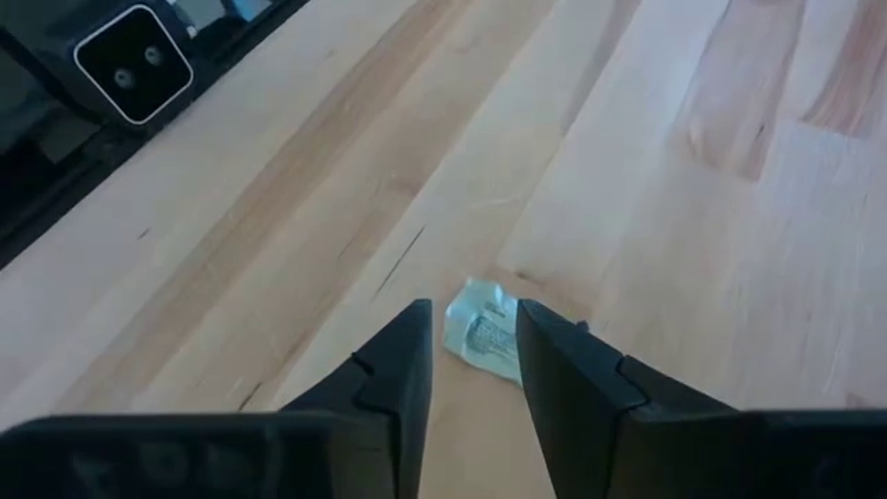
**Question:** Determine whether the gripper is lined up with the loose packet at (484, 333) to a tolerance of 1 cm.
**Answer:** No

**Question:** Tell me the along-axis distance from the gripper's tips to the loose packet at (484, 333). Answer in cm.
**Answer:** 4.7

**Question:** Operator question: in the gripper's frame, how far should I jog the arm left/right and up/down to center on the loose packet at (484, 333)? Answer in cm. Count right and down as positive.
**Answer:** [0.5, 3.1]

